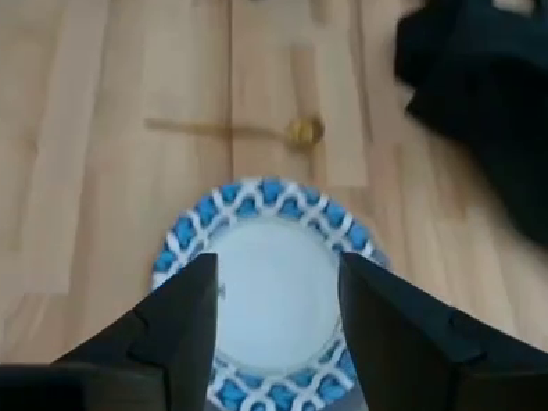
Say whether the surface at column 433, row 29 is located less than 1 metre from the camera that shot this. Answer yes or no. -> Yes.
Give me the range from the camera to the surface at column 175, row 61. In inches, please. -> ~18.4 inches.
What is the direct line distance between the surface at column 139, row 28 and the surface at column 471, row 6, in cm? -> ~34.5 centimetres.
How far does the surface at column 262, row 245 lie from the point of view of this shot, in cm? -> ~40.3 centimetres.
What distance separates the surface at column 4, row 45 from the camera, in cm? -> ~44.0 centimetres.
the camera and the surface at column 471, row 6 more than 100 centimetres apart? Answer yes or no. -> No.
